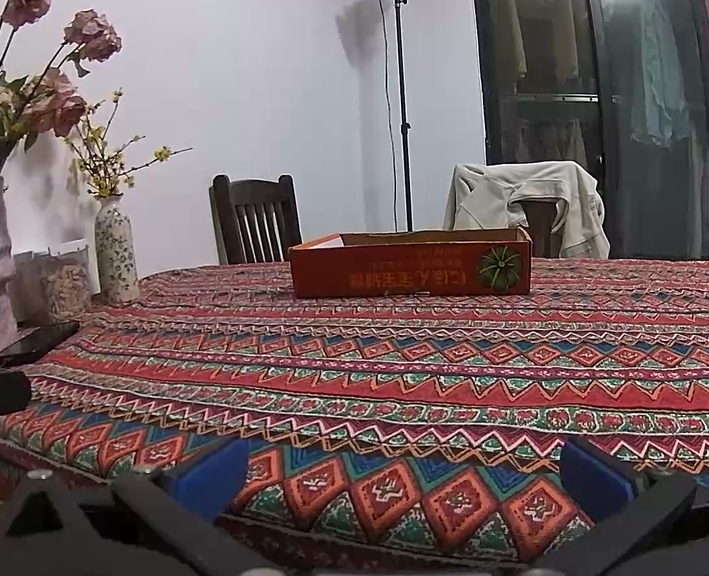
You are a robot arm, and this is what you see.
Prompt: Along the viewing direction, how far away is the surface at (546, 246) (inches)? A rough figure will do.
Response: The camera is 58 inches from the surface at (546, 246).

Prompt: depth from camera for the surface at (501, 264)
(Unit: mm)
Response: I'd estimate 585 millimetres.

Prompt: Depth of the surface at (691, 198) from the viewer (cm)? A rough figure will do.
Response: Looks like 219 centimetres.

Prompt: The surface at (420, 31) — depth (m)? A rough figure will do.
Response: It's about 2.05 metres away.

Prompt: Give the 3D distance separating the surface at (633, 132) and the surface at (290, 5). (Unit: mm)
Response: Estimated: 1900 millimetres.

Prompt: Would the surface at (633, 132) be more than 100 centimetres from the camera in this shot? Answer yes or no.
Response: yes

